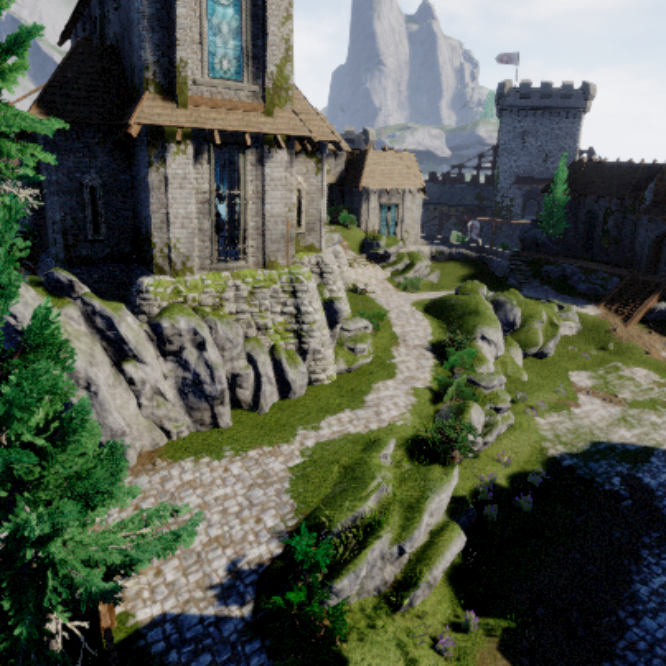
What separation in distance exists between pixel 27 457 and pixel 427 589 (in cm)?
1096

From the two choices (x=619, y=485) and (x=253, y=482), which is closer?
(x=253, y=482)

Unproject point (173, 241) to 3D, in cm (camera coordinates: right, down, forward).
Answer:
(-603, -357, 2062)

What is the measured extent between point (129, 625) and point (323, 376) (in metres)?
12.3

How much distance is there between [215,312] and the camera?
21.8 m

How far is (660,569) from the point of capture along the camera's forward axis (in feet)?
55.1

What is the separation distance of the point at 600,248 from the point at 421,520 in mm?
42039

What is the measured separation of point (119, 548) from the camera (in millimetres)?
10912

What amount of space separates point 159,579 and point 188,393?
22.1 feet

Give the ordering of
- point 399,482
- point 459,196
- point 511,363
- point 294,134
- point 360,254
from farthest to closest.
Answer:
1. point 459,196
2. point 360,254
3. point 511,363
4. point 294,134
5. point 399,482

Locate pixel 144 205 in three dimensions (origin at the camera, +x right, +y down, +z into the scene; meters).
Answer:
(-7.24, -5.01, 20.82)

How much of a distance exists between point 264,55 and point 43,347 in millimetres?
15255

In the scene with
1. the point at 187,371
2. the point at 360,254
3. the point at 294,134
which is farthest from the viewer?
the point at 360,254

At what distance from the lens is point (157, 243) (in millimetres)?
20539

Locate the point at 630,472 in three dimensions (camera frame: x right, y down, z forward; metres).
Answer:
(12.40, 5.76, 21.43)

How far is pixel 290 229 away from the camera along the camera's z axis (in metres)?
23.1

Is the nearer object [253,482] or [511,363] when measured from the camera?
[253,482]

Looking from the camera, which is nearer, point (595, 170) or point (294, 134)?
point (294, 134)

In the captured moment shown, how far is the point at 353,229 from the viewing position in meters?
45.0

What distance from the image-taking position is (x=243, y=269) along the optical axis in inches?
888

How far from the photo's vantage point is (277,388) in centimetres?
2264

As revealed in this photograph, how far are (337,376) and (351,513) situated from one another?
10.1 metres

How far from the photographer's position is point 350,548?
1436cm
